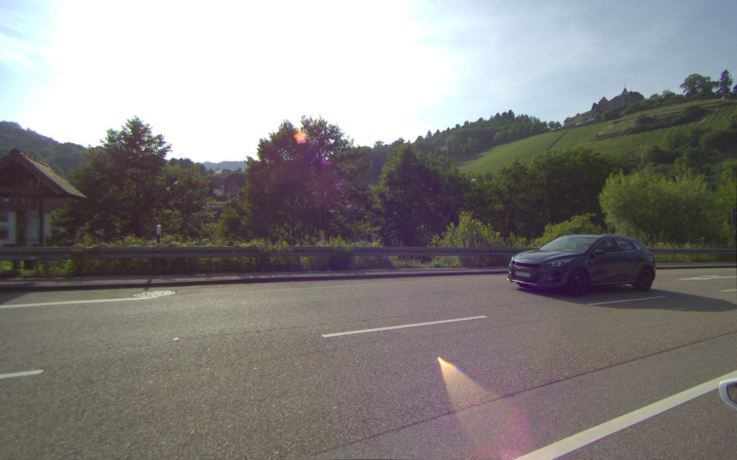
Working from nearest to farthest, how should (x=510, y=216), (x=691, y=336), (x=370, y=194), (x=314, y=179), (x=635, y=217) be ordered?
(x=691, y=336) < (x=635, y=217) < (x=314, y=179) < (x=370, y=194) < (x=510, y=216)

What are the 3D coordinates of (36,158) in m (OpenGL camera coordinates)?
(-9.35, 2.00, -10.56)

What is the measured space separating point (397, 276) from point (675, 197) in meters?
23.5

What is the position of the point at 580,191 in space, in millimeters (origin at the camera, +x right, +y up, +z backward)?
(32098, 6062, -58094)

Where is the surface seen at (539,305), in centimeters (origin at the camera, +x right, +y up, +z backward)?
(337, -139, -756)

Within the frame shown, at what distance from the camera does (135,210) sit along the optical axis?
2015cm

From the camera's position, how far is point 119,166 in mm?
22142

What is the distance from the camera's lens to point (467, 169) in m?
46.7

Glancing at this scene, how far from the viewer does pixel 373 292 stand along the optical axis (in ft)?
27.8

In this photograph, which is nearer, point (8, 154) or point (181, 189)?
point (8, 154)

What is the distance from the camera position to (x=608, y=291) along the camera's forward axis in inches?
370

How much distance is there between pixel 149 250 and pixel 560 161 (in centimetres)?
6114

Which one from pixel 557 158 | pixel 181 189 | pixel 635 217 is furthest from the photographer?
pixel 557 158

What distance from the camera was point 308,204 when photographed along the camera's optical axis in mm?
29604

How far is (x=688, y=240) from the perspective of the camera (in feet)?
80.0

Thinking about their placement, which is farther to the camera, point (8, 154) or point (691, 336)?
point (8, 154)

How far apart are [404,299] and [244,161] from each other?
995 inches

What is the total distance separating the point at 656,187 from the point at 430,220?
18.4 metres

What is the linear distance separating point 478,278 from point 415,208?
25.9m

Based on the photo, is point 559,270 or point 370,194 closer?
point 559,270

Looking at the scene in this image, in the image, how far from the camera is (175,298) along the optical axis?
7243mm

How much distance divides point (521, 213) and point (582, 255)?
156 ft

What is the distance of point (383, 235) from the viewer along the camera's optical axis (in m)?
37.7
